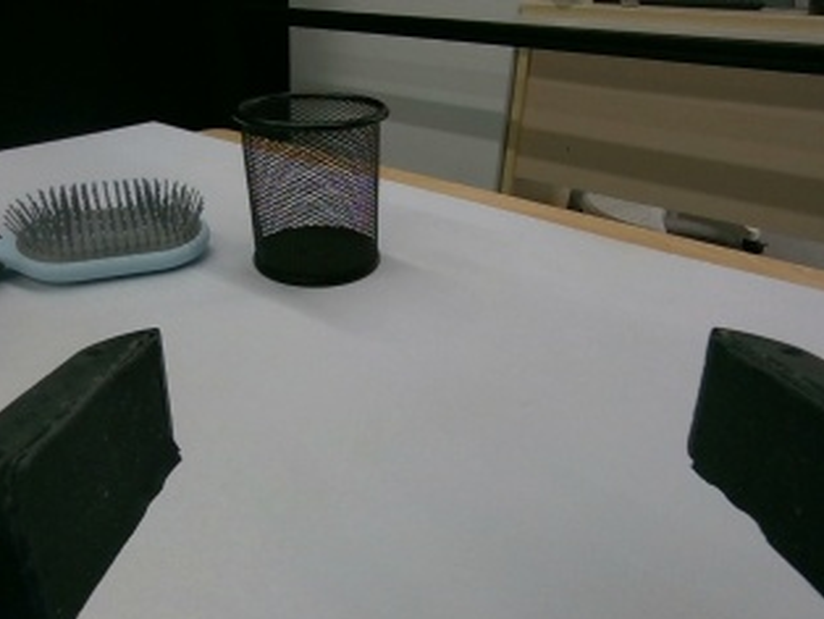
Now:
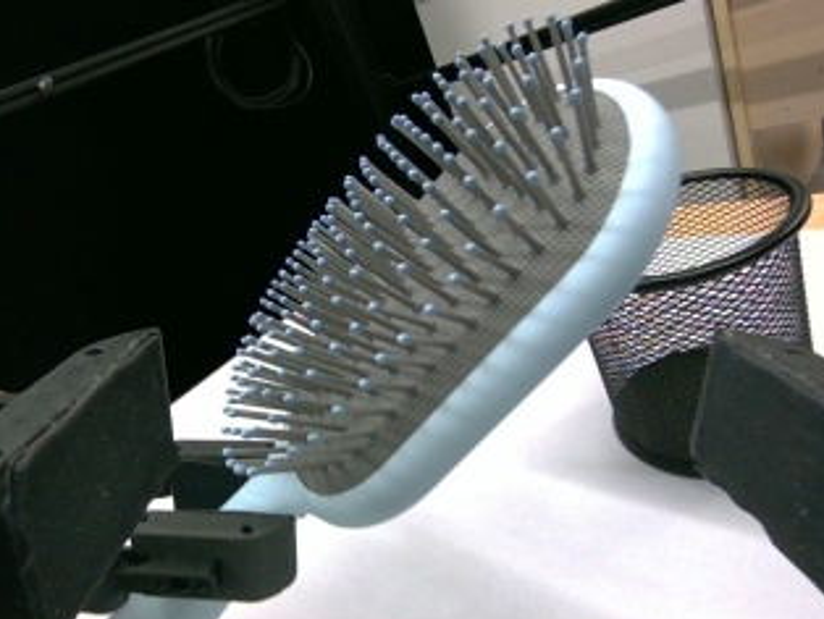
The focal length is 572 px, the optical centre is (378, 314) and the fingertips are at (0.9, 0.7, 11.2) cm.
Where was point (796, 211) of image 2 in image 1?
[379, 113]
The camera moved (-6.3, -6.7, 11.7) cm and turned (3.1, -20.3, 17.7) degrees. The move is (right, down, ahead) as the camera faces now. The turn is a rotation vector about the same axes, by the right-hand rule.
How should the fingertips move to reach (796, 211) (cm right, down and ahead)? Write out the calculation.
Same point in image 1: (379, 113)
Lens distortion: small
Corrected for the turn = (379, 113) rotated by (-3.1, 20.3, -17.7) degrees = (525, 116)
Shift in x = 525 - 796 = -271 px
Pixels from centre = 525 - 378 = 147 px
Depth = (focal length * move right - pixels from centre * move ahead) / shift = (572 * (-6.3) - 147 * 11.7) / (-271) = (-3603.6 - 1719.9) / (-271) = -5323.5 / (-271) = 19.6 cm
Right of the camera ~ 14.5 cm
Down from the camera ~ -3.6 cm
Offset = (right, down, depth) - fingertips = (14.5, -3.6, 19.6) - (0.9, 0.7, 11.2) = (13.6, -4.3, 8.4) cm
Between the fingers? no
